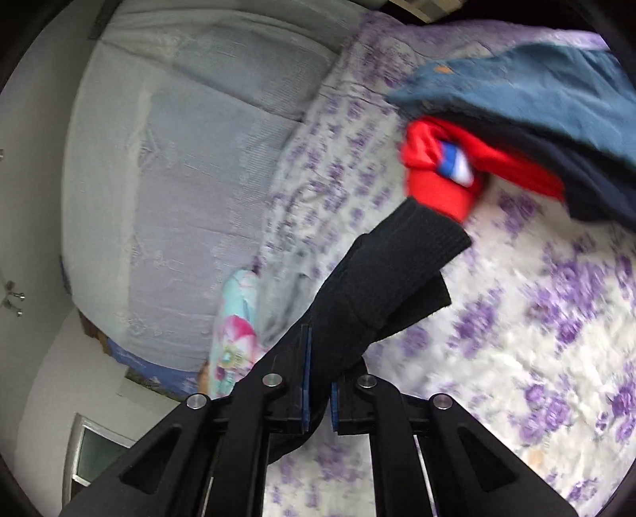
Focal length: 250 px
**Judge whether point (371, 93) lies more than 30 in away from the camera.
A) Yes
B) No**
B) No

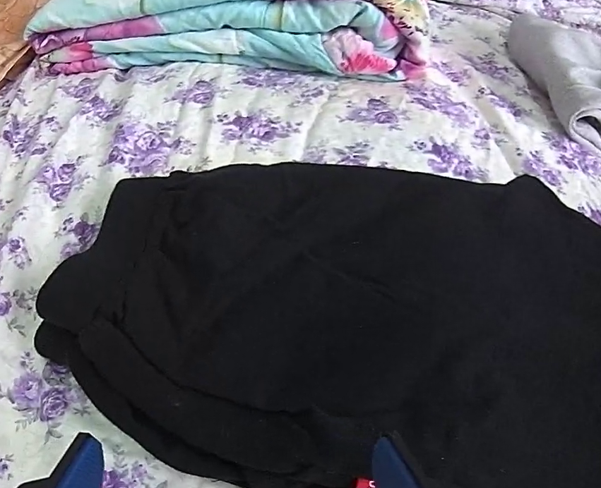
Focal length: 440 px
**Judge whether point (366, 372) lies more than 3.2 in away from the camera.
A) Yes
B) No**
A) Yes

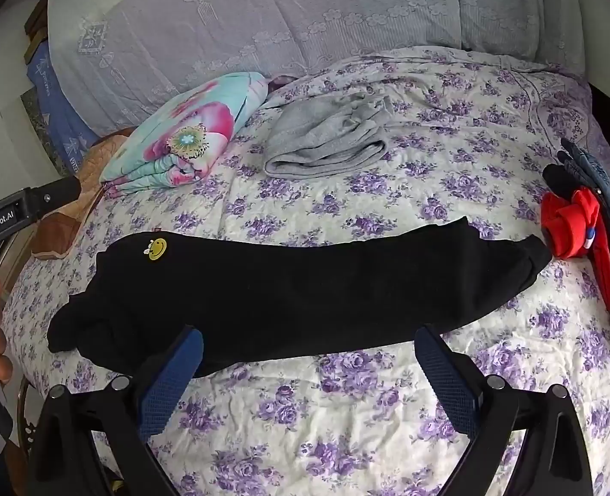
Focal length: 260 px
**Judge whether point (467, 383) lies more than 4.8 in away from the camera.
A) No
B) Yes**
A) No

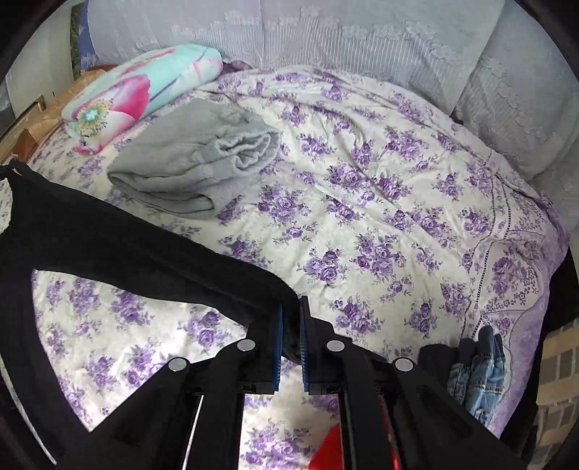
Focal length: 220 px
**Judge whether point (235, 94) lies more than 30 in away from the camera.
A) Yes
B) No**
B) No

